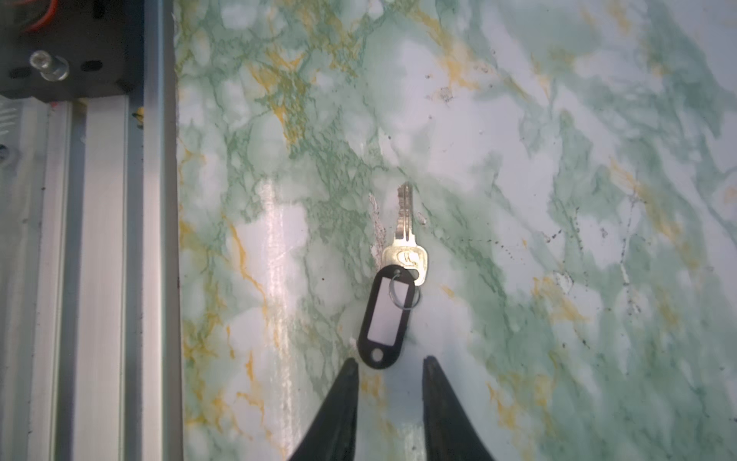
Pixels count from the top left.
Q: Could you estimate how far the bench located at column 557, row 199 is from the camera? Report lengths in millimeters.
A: 150 mm
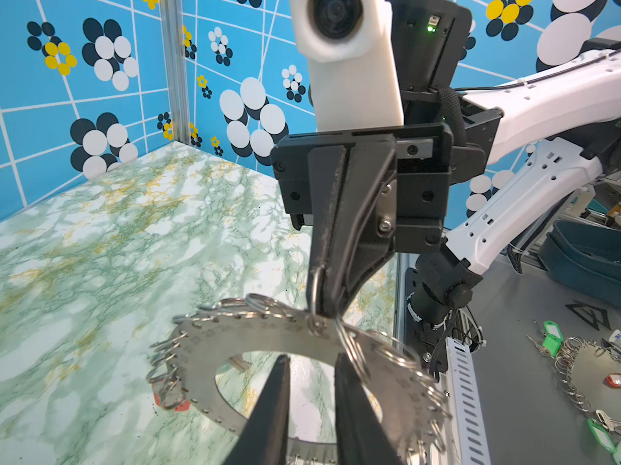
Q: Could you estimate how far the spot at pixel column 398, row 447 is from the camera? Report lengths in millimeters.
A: 121 mm
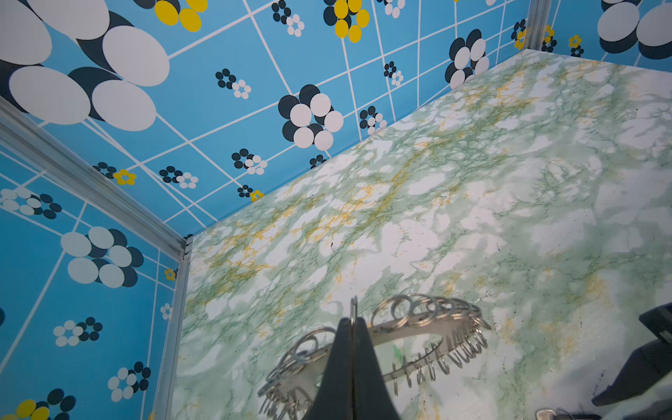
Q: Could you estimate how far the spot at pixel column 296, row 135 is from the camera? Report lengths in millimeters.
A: 622 mm
